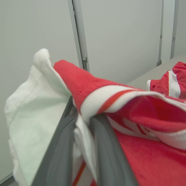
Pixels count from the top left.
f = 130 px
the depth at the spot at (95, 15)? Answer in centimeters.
That's 73.2 centimeters.
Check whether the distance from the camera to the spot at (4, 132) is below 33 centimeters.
No.
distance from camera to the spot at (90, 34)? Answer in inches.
29.2 inches or so.
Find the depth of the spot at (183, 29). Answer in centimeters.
115.8 centimeters, roughly.
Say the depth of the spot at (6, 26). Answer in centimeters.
Looks like 46.0 centimeters.
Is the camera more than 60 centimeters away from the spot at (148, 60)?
Yes.
